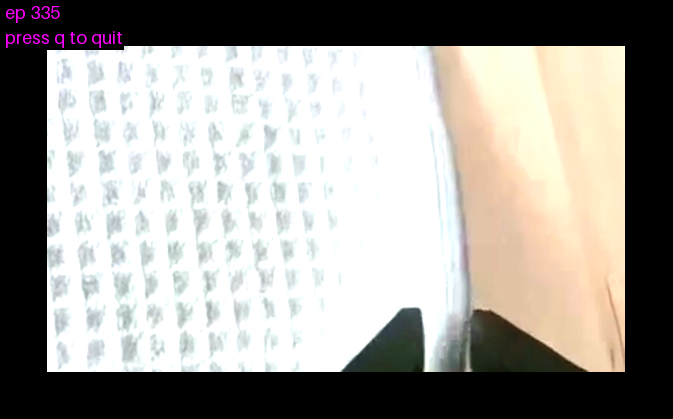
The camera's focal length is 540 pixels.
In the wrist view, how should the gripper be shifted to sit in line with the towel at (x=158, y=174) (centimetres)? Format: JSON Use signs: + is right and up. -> {"right_cm": -6.8, "up_cm": 2.7}
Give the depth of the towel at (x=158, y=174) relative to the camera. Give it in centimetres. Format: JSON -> {"value_cm": 13.1}
